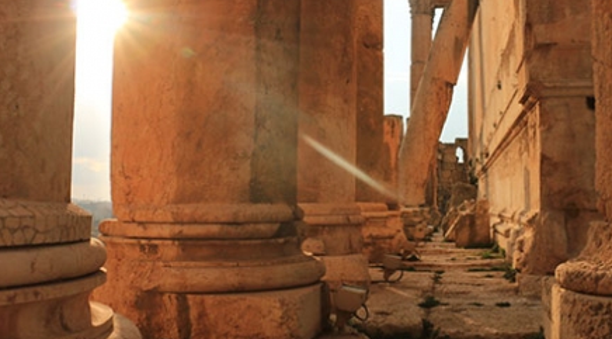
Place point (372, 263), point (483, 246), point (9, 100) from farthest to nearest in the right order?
point (483, 246), point (372, 263), point (9, 100)

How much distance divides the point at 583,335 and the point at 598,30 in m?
1.77

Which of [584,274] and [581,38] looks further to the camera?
[581,38]

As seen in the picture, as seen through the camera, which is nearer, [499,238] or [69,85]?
[69,85]

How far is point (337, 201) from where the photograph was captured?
20.7 feet

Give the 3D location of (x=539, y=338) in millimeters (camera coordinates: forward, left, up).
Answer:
(4118, -1568, -1131)

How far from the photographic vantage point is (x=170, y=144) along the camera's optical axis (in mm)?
3554

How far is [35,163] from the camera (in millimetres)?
1744

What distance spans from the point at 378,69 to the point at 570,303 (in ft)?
19.7

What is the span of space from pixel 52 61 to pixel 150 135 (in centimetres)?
182

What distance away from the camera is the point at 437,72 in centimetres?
1417

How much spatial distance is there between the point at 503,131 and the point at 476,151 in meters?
10.6

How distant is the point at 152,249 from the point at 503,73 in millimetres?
8565

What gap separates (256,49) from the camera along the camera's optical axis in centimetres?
358

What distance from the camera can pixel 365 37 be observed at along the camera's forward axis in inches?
350

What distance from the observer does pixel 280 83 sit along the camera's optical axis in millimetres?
3706

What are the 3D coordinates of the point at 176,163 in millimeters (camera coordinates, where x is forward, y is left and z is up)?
(3526, 708, 30)

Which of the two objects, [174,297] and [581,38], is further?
[581,38]

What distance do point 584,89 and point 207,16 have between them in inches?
155

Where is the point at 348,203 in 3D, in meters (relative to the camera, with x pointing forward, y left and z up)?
(6.41, -0.44, -0.34)

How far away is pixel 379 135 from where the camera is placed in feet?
29.4

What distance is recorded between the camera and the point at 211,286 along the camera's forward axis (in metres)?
3.27

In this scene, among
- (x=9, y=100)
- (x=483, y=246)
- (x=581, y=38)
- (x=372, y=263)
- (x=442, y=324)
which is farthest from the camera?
(x=483, y=246)
